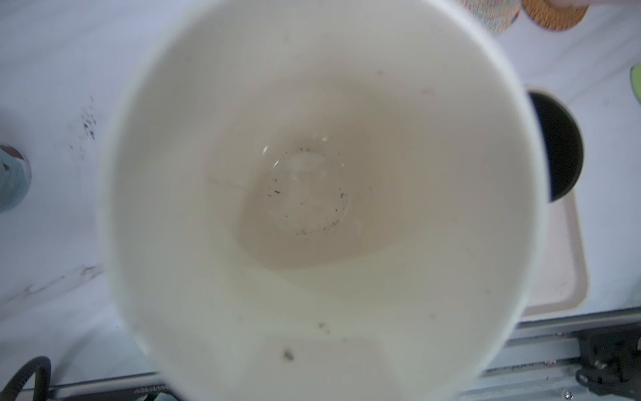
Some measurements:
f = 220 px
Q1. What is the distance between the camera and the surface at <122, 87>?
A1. Roughly 26.3 centimeters.

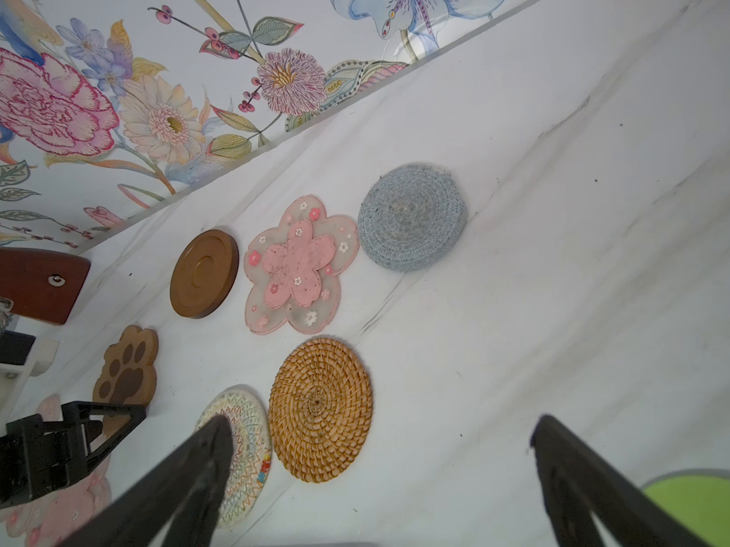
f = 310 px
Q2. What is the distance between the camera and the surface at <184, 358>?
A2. Roughly 38.1 centimeters.

